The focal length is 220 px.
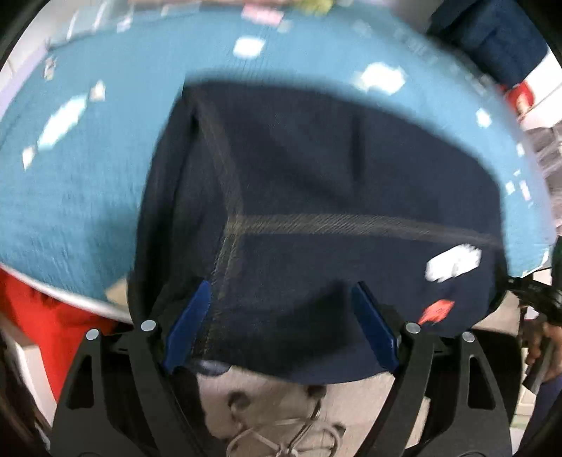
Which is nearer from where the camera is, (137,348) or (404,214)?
(137,348)

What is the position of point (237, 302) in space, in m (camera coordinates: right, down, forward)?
(-0.029, 0.050, 0.135)

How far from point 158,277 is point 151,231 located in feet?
0.113

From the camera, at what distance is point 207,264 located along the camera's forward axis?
0.442 ft

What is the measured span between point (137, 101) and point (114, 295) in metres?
0.210

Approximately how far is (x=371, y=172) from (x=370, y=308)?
0.442 feet

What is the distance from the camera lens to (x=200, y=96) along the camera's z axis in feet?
0.556

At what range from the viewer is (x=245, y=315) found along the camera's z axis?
0.134 m

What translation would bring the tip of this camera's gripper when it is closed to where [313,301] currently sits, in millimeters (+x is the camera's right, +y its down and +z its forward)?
(22, 17, 13)

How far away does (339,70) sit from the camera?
0.874 ft

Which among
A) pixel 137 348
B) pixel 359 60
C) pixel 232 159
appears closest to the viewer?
pixel 137 348

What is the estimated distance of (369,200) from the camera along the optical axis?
172mm

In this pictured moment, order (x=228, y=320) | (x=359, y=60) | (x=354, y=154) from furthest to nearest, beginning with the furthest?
1. (x=359, y=60)
2. (x=354, y=154)
3. (x=228, y=320)

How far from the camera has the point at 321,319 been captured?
0.142 metres

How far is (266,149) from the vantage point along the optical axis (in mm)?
167

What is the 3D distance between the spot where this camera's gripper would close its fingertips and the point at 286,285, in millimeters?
13

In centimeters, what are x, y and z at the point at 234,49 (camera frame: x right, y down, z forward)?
(-7.0, -26.4, 23.3)

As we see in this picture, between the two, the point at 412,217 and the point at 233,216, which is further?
the point at 412,217

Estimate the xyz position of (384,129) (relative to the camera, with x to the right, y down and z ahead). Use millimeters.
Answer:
(113, -107, 199)

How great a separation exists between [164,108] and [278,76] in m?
0.151

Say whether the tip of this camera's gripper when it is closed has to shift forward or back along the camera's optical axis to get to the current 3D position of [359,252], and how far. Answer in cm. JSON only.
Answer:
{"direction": "forward", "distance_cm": 2.8}

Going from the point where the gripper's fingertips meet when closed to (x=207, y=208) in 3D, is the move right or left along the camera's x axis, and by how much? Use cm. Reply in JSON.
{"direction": "left", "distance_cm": 5.2}

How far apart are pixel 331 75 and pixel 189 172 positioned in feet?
0.849

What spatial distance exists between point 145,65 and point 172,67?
55mm

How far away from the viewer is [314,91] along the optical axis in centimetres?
19.7

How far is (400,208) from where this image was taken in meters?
0.175

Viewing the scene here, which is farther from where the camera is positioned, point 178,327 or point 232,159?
point 232,159
